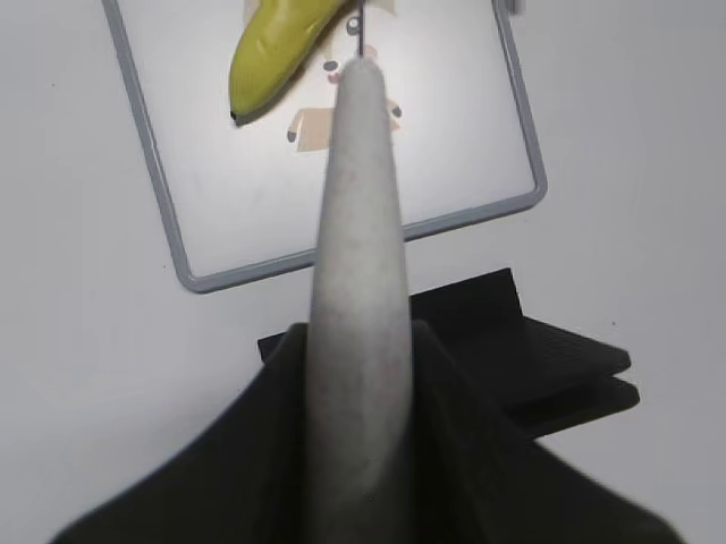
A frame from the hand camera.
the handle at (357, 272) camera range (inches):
3.8
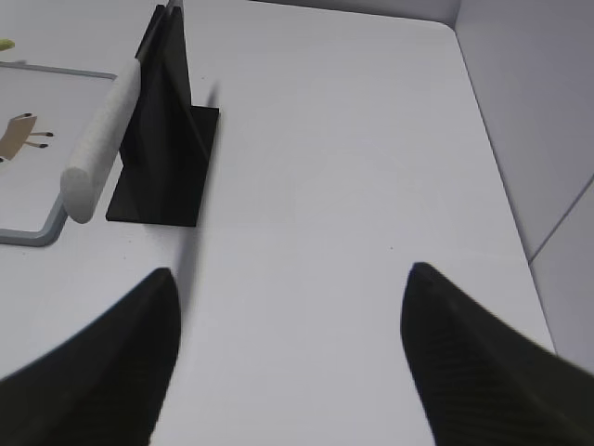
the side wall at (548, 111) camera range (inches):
16.1
